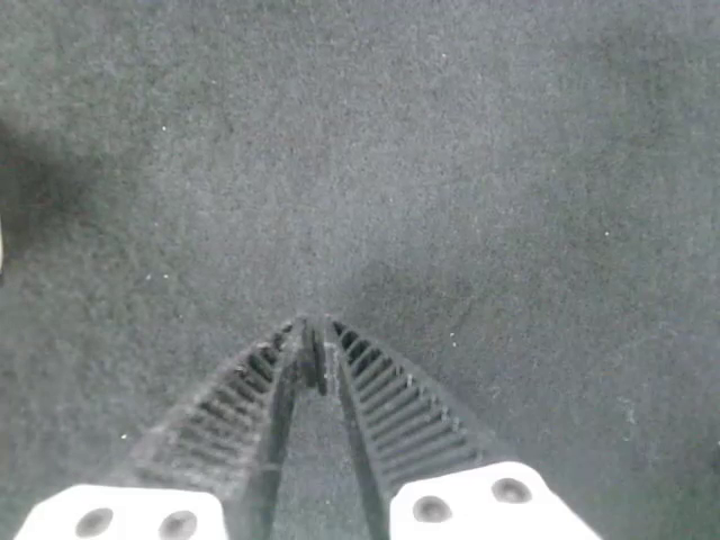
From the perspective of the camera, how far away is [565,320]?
146mm

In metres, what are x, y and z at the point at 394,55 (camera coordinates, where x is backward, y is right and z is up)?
(-0.144, 0.011, 0.058)

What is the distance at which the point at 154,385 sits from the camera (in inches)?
5.43

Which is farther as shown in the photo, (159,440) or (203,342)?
(203,342)

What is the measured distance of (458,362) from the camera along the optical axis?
144mm

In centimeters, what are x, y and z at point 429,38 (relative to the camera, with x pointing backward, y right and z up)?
(-14.5, 2.1, 6.3)

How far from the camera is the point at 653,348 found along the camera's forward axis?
5.78 inches

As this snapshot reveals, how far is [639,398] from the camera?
0.146 metres

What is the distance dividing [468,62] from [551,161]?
0.120 feet

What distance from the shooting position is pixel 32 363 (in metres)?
0.136

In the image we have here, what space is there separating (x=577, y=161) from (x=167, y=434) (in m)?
0.127

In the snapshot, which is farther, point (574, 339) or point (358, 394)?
point (574, 339)

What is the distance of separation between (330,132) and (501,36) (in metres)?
0.056

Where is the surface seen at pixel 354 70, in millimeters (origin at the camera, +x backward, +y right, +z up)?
(-143, 0, 54)

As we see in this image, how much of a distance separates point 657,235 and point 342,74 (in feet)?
0.331

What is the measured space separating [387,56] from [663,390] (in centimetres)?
12.3

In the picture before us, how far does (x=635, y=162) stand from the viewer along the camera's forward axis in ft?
0.484

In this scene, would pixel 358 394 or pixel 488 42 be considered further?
pixel 488 42

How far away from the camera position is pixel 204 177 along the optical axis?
0.140m

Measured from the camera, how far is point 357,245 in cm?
14.2

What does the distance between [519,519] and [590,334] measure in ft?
0.285
